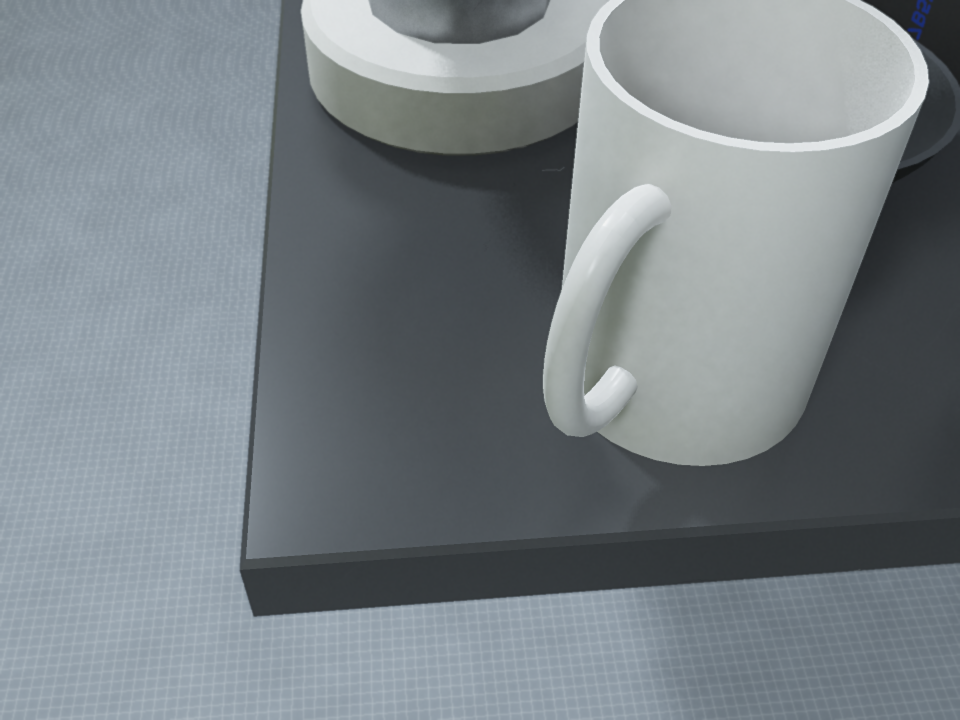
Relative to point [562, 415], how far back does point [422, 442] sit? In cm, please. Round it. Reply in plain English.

5 cm farther.

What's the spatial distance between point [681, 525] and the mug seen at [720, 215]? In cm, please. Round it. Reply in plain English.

Straight line: 10 cm.

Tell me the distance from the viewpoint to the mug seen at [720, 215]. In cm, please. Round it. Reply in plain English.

24 cm.

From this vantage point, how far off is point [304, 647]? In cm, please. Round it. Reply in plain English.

Looks like 102 cm.

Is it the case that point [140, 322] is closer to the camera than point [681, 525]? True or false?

False

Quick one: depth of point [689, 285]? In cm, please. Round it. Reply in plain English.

Around 25 cm.

